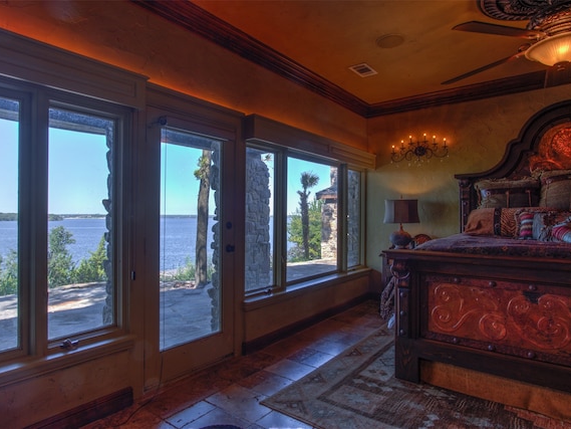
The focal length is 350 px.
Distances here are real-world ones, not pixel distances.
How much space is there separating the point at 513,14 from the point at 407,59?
957mm

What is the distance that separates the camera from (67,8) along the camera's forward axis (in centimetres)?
194

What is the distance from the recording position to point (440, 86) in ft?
14.0

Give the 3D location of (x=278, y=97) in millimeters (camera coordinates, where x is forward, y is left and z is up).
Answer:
(3466, 71, 1142)

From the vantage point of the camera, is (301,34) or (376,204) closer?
(301,34)

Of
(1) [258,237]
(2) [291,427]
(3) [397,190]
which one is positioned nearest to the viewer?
(2) [291,427]

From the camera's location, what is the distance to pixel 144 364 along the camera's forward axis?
2.32 metres

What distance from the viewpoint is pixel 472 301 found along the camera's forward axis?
230 cm

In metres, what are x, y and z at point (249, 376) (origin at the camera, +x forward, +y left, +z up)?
(2.65, 0.27, -1.21)

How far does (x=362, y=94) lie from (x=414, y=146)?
0.98m

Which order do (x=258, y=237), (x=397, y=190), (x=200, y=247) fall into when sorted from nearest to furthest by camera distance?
1. (x=200, y=247)
2. (x=258, y=237)
3. (x=397, y=190)

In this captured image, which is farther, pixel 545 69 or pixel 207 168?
pixel 545 69

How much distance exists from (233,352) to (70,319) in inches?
52.5

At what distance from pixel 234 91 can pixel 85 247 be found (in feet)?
5.54

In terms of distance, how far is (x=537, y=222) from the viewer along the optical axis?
123 inches

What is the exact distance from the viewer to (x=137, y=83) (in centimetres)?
220

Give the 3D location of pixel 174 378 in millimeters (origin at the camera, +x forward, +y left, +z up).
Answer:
(2501, 794, -1164)

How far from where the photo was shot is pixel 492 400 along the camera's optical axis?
7.43ft

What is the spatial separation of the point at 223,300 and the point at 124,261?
3.05 ft

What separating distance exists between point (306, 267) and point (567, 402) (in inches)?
96.3

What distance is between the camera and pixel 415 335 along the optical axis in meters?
2.48

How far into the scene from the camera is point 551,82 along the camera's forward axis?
3.85 meters

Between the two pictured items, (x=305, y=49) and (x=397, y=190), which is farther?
(x=397, y=190)
